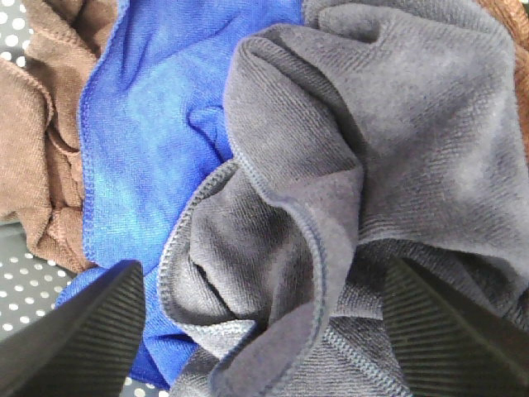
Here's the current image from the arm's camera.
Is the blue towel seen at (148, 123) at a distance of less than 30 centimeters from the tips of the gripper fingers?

Yep.

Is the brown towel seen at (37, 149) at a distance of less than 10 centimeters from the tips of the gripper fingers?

Nope.

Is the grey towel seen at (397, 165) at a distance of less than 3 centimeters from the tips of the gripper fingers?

Nope.

